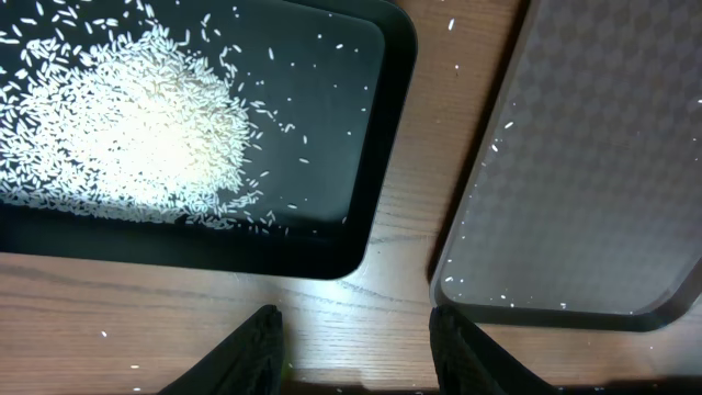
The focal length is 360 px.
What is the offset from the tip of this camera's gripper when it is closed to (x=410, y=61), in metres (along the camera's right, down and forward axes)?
(0.034, -0.113, 0.112)

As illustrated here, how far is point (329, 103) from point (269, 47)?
52 mm

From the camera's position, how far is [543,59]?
0.25 metres

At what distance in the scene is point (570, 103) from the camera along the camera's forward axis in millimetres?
269

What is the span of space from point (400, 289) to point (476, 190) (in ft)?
0.37

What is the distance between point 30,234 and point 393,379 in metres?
0.34

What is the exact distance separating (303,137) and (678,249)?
0.38 metres

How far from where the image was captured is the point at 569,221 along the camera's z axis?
31.7 centimetres

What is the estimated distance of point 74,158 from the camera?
23.9cm

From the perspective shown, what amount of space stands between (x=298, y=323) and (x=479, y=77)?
0.851 feet

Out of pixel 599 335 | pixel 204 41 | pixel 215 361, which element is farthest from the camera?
pixel 599 335

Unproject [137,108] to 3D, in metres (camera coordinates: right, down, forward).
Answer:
(-0.139, -0.058, 0.228)

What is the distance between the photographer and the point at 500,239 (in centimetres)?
31.6

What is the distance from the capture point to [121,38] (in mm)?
212

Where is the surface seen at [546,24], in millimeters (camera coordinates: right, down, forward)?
(132, -119, 242)

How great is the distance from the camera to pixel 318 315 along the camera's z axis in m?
0.33

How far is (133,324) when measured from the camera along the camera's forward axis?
1.010ft

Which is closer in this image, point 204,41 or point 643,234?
point 204,41

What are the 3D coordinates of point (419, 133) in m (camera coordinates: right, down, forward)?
(0.049, -0.048, 0.267)

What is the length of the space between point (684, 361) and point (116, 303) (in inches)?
24.99

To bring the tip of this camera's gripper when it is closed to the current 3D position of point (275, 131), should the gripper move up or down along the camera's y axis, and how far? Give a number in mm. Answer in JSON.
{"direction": "up", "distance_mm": 80}

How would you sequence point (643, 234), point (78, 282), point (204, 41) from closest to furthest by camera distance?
point (204, 41)
point (78, 282)
point (643, 234)

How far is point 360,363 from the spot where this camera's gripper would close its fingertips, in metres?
0.30

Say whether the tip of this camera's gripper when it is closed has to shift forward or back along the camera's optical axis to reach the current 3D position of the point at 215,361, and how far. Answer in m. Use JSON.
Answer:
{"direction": "back", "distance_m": 0.032}

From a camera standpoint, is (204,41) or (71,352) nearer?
(204,41)

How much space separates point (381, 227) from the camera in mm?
298

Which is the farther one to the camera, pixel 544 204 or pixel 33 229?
pixel 544 204
